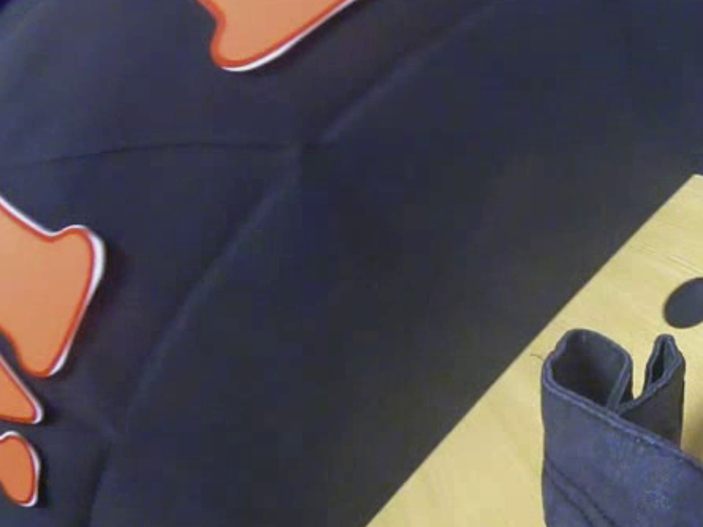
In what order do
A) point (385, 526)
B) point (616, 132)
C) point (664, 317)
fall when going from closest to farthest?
point (664, 317) → point (616, 132) → point (385, 526)

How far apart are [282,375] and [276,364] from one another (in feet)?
0.046

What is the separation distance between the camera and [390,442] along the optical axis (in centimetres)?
51.0

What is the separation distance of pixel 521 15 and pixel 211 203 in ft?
0.981

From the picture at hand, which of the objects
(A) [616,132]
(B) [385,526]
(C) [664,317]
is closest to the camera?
(C) [664,317]

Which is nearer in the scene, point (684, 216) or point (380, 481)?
point (684, 216)

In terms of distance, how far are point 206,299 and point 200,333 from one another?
35mm

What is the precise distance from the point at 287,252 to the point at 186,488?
307 mm

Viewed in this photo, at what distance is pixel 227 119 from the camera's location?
15.13 inches

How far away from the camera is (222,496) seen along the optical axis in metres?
0.504

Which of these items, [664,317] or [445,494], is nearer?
[664,317]

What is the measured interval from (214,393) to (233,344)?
6.0cm

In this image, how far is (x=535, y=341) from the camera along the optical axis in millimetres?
488

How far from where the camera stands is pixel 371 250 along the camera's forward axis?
43.6 cm

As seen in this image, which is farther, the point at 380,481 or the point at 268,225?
the point at 380,481

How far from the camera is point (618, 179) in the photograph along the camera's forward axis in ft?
1.443

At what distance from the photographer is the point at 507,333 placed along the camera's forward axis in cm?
48.2

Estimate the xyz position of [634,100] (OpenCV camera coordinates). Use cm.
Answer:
(24.3, -18.8, 40.9)

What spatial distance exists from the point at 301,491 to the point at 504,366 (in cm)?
27.8

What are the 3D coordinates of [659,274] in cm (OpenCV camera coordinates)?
(27.6, 0.5, 39.8)

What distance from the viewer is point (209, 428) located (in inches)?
18.62

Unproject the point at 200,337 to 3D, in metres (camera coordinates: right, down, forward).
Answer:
(-0.141, 0.064, 0.442)

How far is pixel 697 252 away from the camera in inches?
14.80
